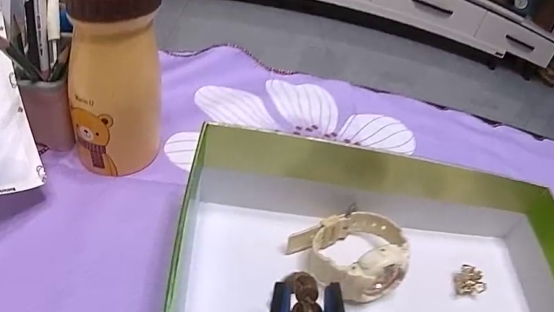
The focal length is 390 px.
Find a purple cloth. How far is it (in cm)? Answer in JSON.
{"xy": [31, 302], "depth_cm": 18.1}
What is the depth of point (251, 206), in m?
0.27
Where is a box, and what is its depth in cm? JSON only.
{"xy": [257, 187], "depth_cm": 25.5}
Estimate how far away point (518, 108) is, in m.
1.70
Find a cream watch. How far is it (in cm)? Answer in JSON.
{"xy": [375, 274], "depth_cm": 22.1}
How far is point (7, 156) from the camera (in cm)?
19.8
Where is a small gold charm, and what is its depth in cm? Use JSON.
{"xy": [469, 280], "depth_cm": 26.2}
